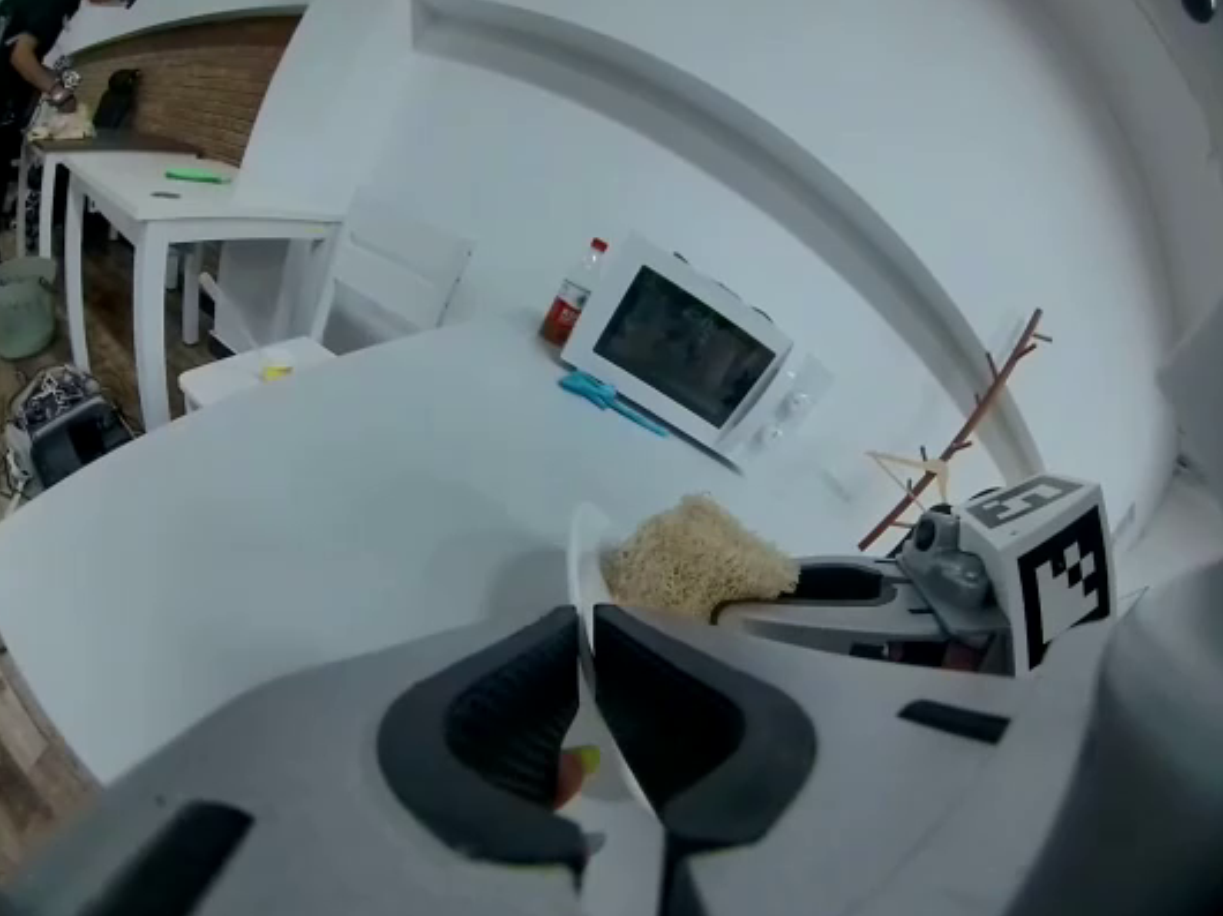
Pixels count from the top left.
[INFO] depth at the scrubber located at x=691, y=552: 16 centimeters.
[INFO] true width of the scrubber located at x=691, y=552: 6 centimeters.
